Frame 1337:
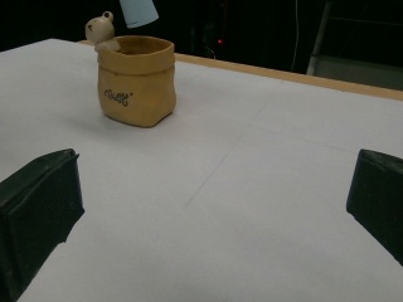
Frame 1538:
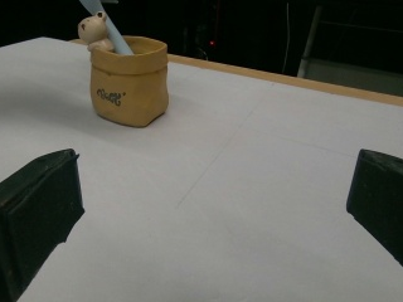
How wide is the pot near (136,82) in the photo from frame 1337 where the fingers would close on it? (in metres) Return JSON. {"answer_m": 0.075}
